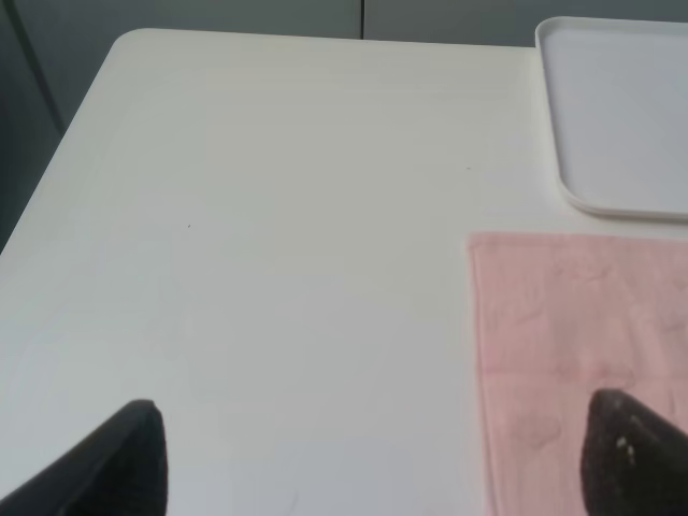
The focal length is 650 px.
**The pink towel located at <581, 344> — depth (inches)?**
Approx. 15.0 inches

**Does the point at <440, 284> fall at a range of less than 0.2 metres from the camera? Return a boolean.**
False

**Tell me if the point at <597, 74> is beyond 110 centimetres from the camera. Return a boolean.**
False

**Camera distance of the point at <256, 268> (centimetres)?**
Approx. 41.7 centimetres

